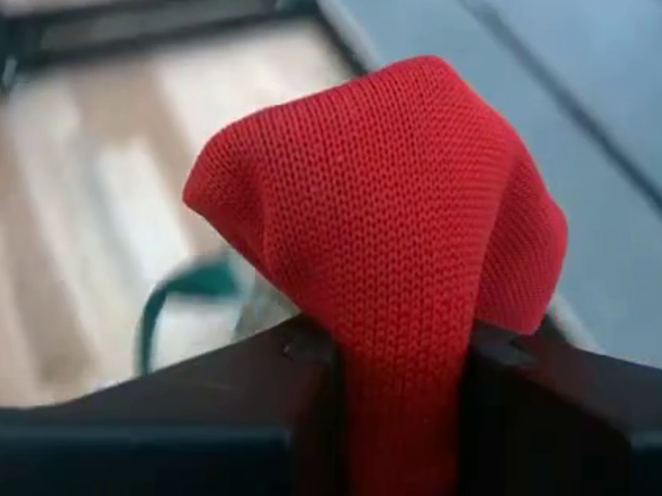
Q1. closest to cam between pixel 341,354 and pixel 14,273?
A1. pixel 341,354

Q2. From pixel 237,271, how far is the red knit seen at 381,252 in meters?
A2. 0.178m

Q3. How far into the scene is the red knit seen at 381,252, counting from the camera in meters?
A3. 0.075m

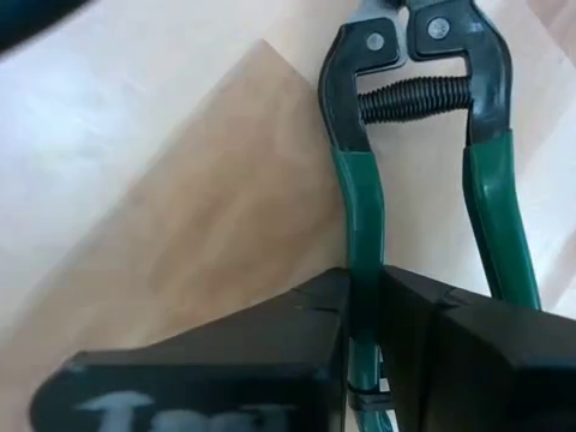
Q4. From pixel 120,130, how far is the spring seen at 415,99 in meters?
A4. 0.072m

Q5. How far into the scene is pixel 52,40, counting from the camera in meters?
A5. 0.093m

